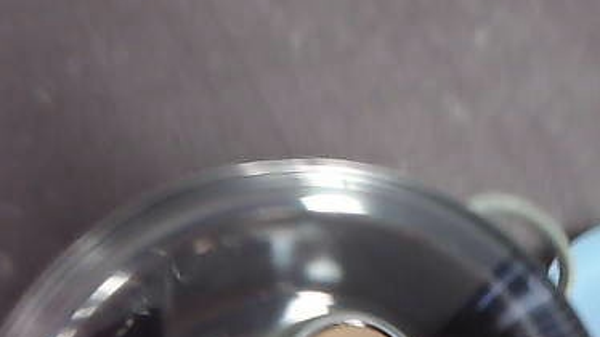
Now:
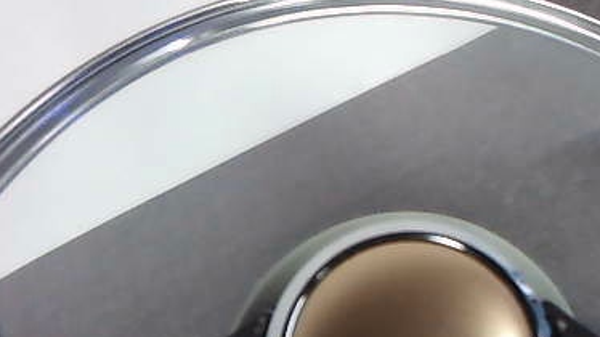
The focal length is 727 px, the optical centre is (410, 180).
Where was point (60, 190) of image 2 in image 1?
out of view
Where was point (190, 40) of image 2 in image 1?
out of view
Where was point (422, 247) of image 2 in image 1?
moved
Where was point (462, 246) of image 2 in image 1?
moved
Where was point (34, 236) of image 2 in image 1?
out of view
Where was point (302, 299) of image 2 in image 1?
moved
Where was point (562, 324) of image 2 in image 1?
on the gripper
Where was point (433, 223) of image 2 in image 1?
moved
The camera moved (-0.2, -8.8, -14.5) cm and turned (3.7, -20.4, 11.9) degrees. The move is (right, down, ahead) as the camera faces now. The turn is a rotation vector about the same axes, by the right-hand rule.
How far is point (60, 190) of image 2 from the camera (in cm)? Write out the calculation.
Same point in image 1: out of view, so can't triangulate
Depth: about 75.8 cm
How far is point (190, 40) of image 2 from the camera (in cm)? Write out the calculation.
Same point in image 1: out of view, so can't triangulate
Depth: about 16.7 cm
